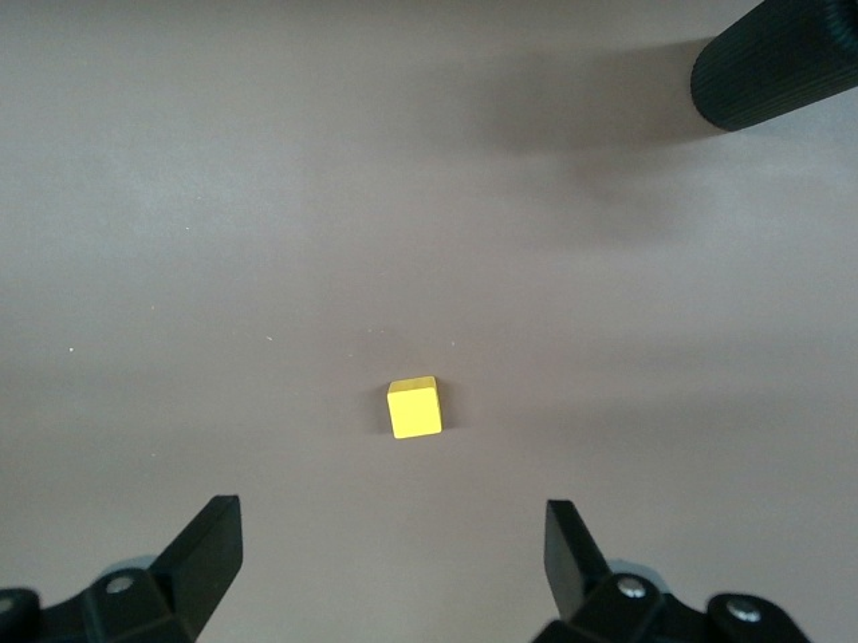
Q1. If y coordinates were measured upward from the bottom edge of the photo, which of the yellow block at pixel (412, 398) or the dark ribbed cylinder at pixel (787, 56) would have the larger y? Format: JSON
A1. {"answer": "the dark ribbed cylinder"}

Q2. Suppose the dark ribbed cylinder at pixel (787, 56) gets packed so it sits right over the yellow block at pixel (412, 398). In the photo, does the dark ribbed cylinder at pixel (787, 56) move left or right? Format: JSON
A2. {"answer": "left"}

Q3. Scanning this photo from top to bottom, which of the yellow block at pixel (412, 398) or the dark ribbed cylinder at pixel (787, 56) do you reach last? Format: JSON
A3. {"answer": "the yellow block"}

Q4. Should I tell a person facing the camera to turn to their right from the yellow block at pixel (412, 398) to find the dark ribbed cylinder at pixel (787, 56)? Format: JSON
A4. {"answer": "no"}

